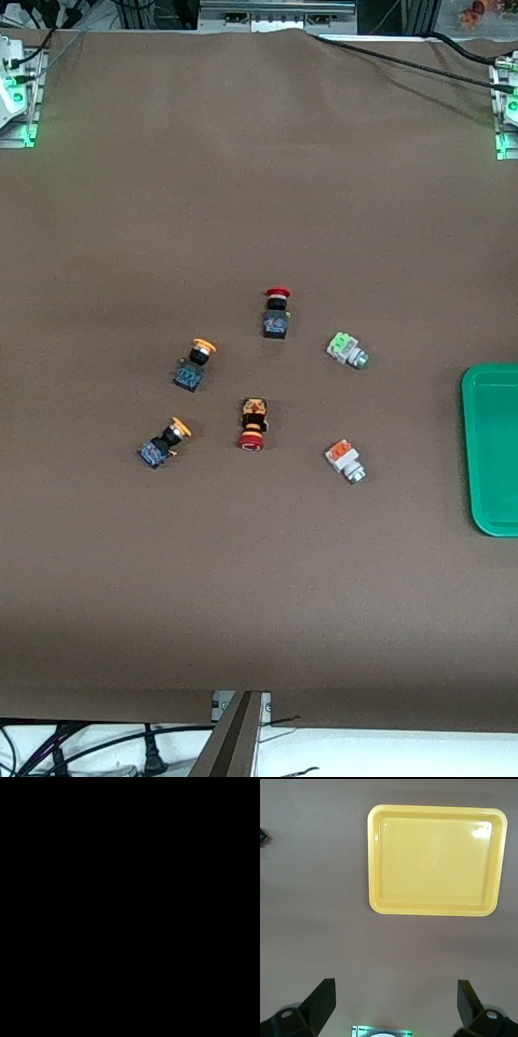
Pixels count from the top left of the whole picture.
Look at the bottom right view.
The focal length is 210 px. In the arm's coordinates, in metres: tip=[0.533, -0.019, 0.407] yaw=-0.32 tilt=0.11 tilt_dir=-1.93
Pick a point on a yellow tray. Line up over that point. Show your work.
Yellow tray: pixel (436, 859)
Spot straight below the gripper: (407, 896)
Gap right in the image ~ 0.078 m
Gap up in the image ~ 0.096 m
Image right, in the arm's axes = (cos(yaw), sin(yaw)) = (cos(-0.32), sin(-0.32)) = (0.949, -0.315)
Image up, in the arm's axes = (-sin(yaw), cos(yaw)) = (0.315, 0.949)
Move = gap right * image right + gap up * image up = 0.078 * (0.949, -0.315) + 0.096 * (0.315, 0.949) = (0.104, 0.067) m
Target = tip + move = (0.533, -0.019) + (0.104, 0.067) = (0.637, 0.048) m
Distance to move = sqrt(0.104**2 + 0.067**2) = 0.124 m
Lined up already (within 0.02 m)? 0.124 >= 0.02, so no
